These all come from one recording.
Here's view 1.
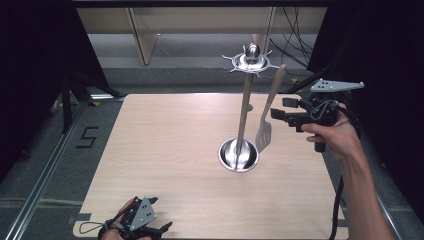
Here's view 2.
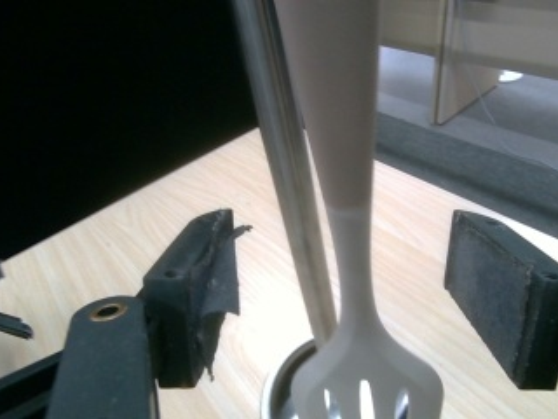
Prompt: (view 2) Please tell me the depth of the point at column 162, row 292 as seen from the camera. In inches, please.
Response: 2.8 inches

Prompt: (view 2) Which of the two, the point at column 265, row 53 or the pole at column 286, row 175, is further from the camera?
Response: The pole at column 286, row 175

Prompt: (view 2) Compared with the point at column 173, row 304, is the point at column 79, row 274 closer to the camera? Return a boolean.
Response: False

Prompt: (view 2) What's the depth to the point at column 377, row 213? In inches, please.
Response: 20.3 inches

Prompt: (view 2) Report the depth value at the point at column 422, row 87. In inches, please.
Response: 84.3 inches

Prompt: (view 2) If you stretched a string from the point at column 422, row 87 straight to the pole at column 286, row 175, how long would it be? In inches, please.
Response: 88.5 inches

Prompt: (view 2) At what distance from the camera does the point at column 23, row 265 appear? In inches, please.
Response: 22.4 inches

